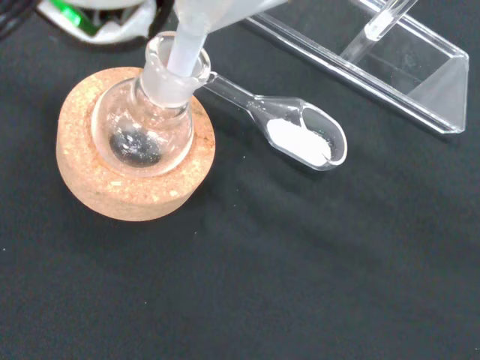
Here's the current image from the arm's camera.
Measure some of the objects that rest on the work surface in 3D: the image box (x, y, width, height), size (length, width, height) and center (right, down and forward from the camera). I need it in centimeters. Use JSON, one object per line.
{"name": "glass weighing funnel", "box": [204, 72, 143, 99], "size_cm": [10.1, 3.0, 2.6], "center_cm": [2.5, -3.8, 29.5]}

